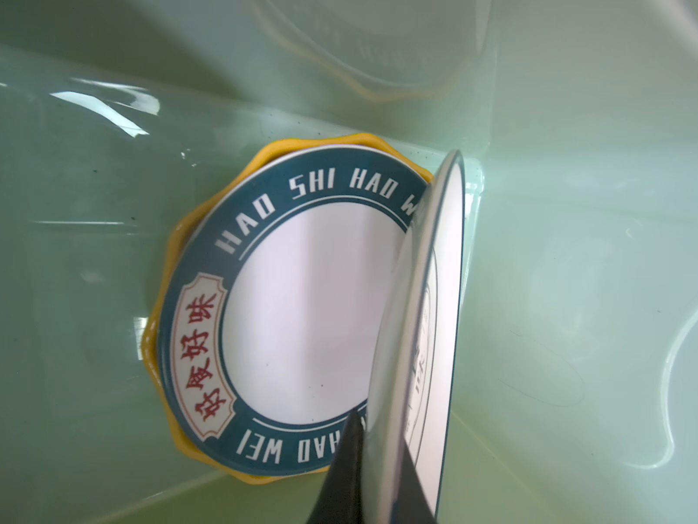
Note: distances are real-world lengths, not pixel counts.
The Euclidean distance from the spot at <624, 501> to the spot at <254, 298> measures 25.1 cm.
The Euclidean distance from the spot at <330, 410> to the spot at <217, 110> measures 17.0 cm.
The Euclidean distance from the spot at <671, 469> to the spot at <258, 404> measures 23.8 cm.
